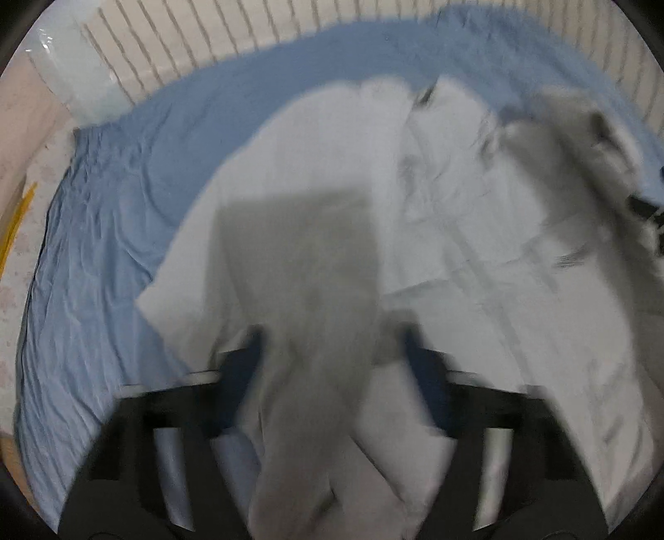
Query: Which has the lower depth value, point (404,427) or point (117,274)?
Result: Point (404,427).
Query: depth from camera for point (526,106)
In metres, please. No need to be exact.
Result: Approximately 0.26 m.
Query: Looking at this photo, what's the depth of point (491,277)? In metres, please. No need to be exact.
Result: Approximately 0.17 m.
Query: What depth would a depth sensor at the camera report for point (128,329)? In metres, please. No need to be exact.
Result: Approximately 0.22 m.
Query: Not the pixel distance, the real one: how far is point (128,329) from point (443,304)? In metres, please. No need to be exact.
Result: Approximately 0.31 m.
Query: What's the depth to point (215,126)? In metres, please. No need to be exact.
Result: Approximately 0.33 m.
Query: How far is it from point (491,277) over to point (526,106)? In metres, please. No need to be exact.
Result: Approximately 0.34 m.
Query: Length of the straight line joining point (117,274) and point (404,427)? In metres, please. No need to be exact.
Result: Approximately 0.37 m.
